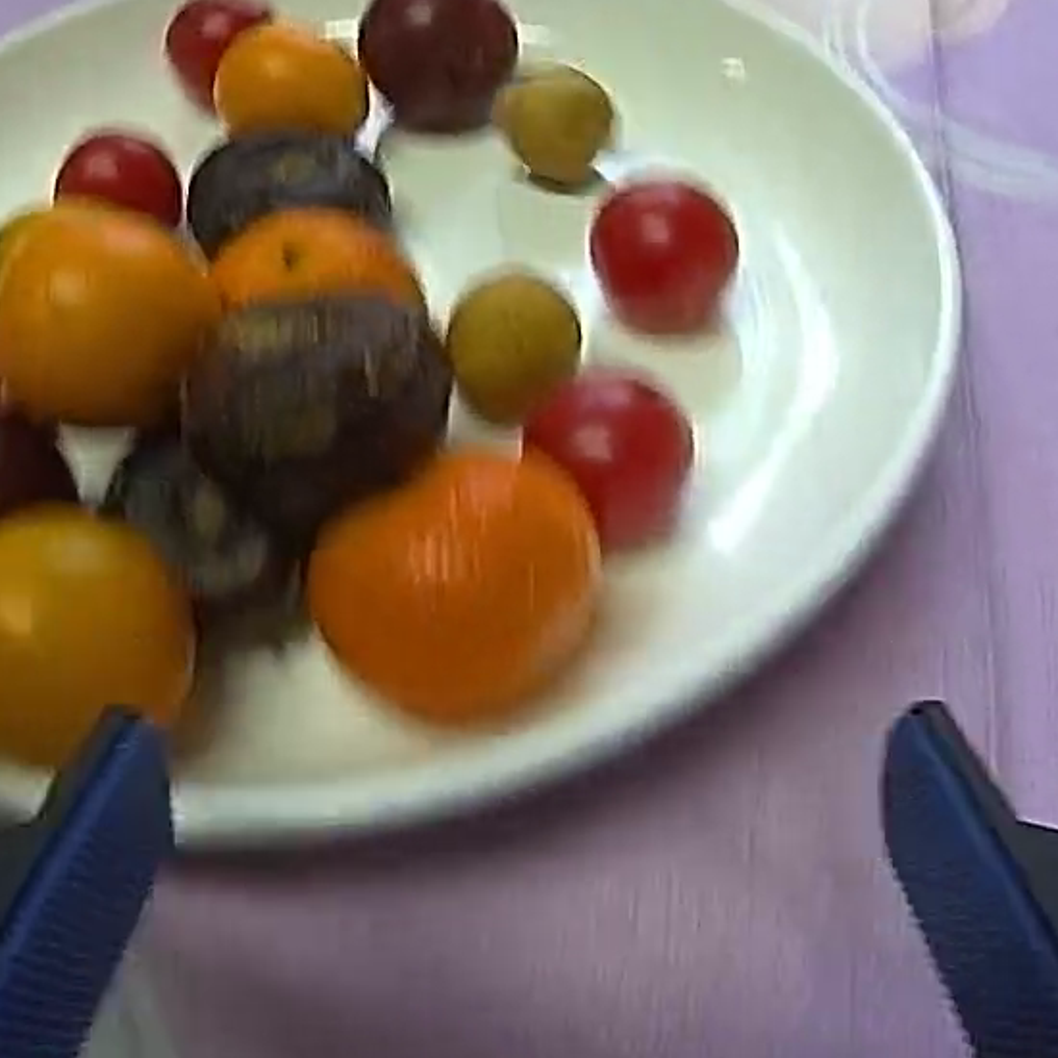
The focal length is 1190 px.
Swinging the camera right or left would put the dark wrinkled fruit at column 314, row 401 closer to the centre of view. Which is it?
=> Left.
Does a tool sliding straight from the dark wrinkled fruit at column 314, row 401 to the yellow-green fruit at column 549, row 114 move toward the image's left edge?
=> No.
